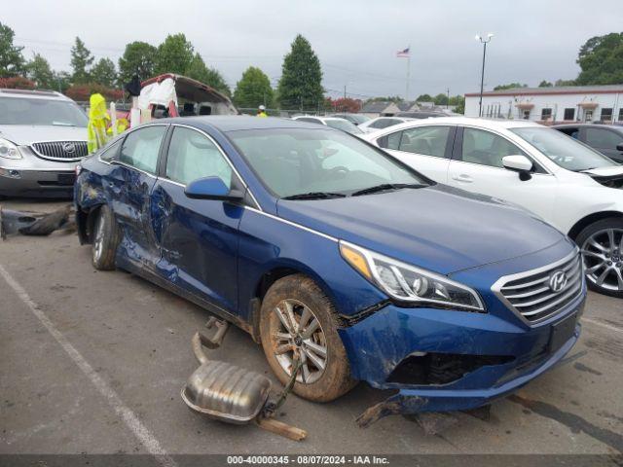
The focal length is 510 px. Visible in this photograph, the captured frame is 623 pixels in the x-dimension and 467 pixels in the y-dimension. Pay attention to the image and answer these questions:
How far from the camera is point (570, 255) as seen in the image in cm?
296

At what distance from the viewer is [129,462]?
7.98ft

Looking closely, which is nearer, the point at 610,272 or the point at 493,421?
the point at 493,421

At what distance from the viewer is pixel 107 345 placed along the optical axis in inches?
142

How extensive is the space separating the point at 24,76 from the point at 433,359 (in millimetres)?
85411

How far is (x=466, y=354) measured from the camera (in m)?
2.37

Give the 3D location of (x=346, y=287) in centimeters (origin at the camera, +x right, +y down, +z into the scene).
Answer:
(17, 27, 254)

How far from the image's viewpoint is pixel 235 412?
102 inches

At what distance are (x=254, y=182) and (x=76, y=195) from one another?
2.97 m

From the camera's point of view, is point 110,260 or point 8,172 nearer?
point 110,260

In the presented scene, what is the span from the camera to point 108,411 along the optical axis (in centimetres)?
283

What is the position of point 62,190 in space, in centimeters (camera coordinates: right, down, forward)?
(-383, -67, 792)

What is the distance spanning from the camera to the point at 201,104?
1289 centimetres

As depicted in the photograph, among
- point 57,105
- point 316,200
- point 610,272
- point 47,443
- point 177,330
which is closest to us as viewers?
point 47,443

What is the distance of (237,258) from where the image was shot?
3.19 metres

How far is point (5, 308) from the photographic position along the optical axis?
13.9ft

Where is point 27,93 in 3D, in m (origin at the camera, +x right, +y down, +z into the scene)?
(-5.21, -2.56, 9.44)

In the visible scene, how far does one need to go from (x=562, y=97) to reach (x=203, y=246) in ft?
228

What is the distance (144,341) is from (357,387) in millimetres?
1596

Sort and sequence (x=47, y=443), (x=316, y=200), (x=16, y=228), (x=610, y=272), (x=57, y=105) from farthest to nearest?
(x=57, y=105) → (x=16, y=228) → (x=610, y=272) → (x=316, y=200) → (x=47, y=443)

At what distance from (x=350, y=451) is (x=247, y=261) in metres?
1.22

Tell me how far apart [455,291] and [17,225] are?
5.95m

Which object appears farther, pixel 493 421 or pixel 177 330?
pixel 177 330
